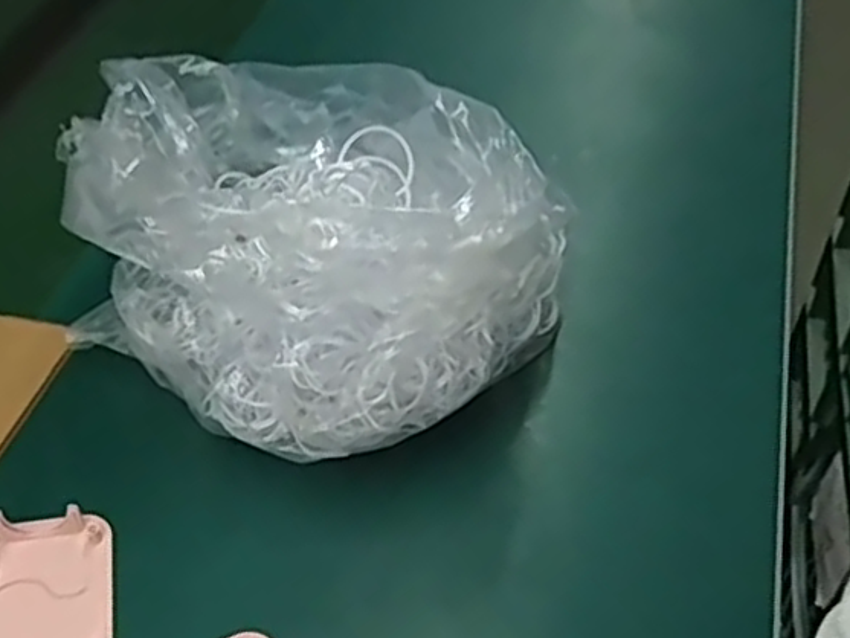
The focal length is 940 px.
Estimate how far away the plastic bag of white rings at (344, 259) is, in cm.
51.5
